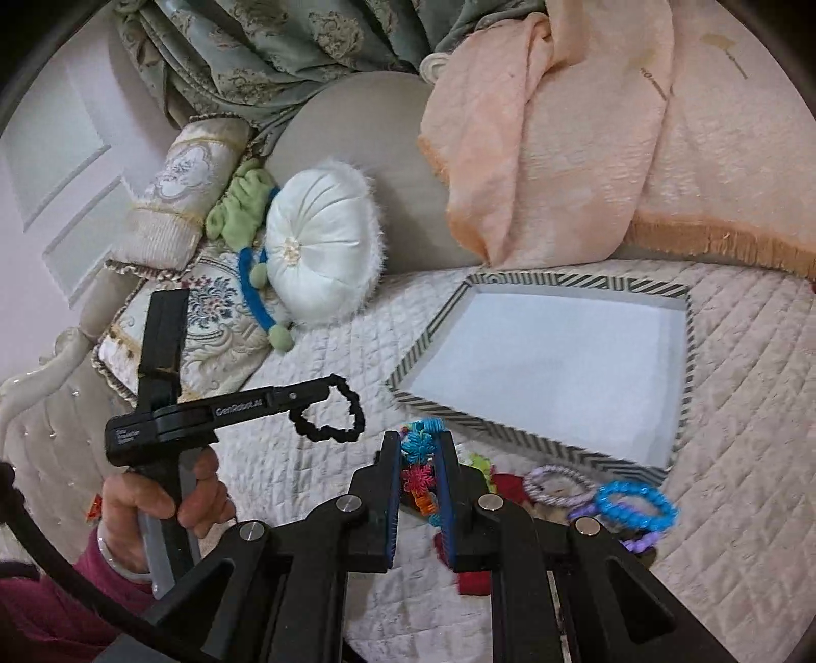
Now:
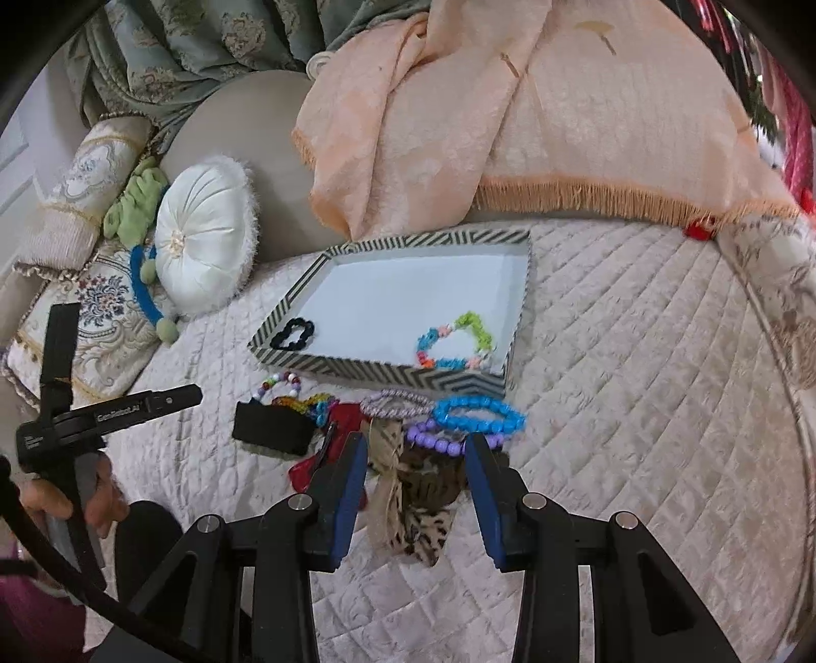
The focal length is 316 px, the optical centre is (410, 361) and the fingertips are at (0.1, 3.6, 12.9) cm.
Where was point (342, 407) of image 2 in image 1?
[501, 478]
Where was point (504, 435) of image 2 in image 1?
[659, 534]
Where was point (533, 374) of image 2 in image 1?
[687, 460]
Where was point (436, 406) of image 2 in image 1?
[598, 491]
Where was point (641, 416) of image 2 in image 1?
[767, 514]
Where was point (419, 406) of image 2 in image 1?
[581, 487]
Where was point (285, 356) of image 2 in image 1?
[432, 406]
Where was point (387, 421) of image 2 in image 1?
[553, 508]
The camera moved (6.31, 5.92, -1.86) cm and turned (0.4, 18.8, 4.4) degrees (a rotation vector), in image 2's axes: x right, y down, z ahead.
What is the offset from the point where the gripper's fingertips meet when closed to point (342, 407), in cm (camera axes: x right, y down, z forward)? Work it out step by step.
Match in image 1: (501, 478)
Lens distortion: too large to triangulate
Depth ≈ 28.2 cm
Right of the camera ≈ -6.2 cm
Down from the camera ≈ 4.2 cm
Offset = (right, down, depth) - fingertips = (-6.2, 4.2, 28.2) - (0.1, 3.6, 12.9) = (-6.3, 0.6, 15.3) cm
Between the fingers? no
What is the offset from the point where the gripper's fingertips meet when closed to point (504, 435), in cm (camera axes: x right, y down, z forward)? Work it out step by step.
Match in image 1: (659, 534)
Lens distortion: too large to triangulate
Depth ≈ 21.7 cm
Right of the camera ≈ 6.7 cm
Down from the camera ≈ 5.3 cm
Offset = (right, down, depth) - fingertips = (6.7, 5.3, 21.7) - (0.1, 3.6, 12.9) = (6.6, 1.7, 8.8) cm
Between the fingers? no
